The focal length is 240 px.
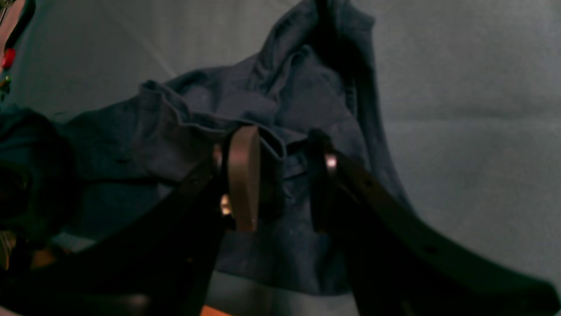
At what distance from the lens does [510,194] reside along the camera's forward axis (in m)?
0.137

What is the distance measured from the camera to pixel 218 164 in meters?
0.088

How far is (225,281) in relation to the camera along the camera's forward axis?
197mm

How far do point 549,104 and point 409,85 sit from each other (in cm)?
7.4

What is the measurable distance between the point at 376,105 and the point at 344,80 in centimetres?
2.9

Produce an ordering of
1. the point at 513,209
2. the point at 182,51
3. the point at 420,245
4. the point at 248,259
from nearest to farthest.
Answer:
the point at 420,245 < the point at 513,209 < the point at 248,259 < the point at 182,51

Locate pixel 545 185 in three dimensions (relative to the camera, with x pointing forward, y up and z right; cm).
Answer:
(13.1, -1.5, 14.7)

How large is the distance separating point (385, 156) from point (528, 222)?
83 millimetres

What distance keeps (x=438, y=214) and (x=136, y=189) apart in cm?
22.7

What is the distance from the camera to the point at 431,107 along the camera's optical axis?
15.8 centimetres

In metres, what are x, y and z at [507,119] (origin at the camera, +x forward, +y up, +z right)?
(0.141, 0.023, 0.135)

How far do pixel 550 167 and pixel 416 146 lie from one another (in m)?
0.068

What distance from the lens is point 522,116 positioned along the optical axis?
138mm

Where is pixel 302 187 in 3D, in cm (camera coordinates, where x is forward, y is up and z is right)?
(15.3, -1.9, 1.3)

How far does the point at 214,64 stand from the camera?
23.6cm

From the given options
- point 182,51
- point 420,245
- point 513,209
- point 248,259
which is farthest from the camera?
point 182,51

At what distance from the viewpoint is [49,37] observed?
38.8 centimetres

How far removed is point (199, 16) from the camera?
25.3cm

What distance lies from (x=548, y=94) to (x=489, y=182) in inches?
2.32

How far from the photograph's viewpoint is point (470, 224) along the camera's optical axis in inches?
5.60

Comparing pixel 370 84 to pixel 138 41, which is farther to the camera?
pixel 138 41

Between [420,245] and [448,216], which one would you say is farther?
[448,216]

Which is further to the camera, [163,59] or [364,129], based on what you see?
[163,59]
